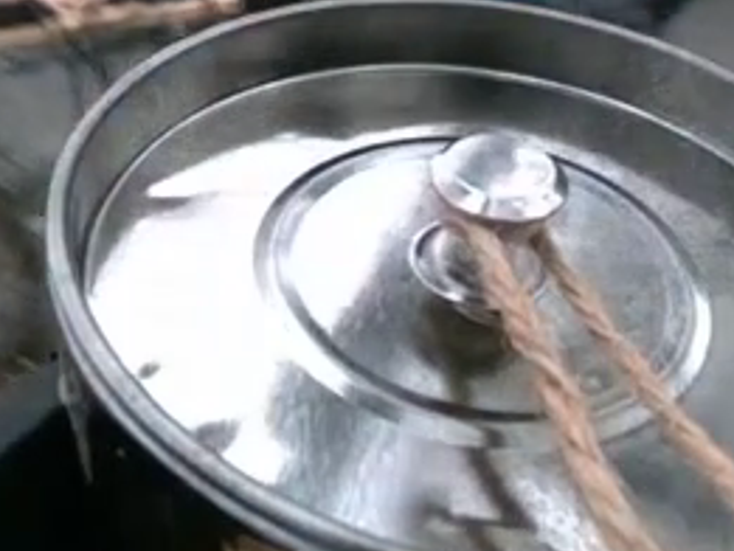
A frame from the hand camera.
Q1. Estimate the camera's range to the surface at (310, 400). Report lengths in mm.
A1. 86 millimetres.

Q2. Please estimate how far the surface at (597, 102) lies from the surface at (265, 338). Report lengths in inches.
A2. 2.3 inches.

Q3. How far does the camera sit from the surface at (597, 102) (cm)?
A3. 12.2 centimetres.

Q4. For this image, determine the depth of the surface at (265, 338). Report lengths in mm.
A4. 90 millimetres.

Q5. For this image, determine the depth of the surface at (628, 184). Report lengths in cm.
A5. 11.5 centimetres.

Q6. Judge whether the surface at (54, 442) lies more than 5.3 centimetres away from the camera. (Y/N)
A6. Y.

